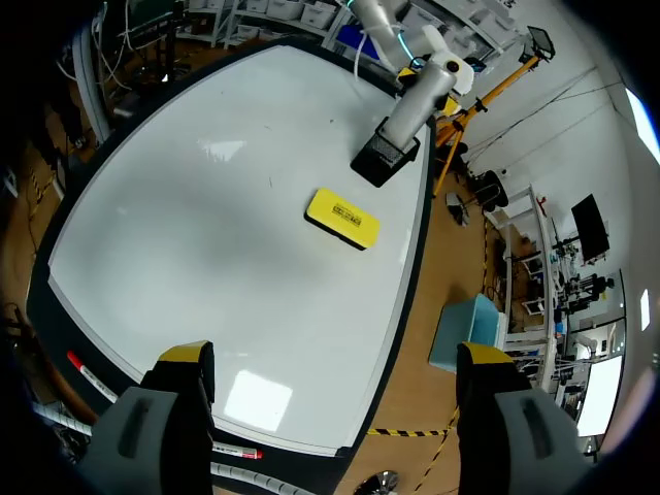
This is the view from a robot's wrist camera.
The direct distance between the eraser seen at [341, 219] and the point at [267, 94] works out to 34 cm.
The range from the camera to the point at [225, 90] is 32 cm.
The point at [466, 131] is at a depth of 186 cm.
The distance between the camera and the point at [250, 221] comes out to 28 cm.
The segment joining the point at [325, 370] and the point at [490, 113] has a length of 268 cm.
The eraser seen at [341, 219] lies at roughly 31 cm from the camera.
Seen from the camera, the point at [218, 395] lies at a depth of 19 cm.
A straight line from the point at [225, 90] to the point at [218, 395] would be 54 cm long.
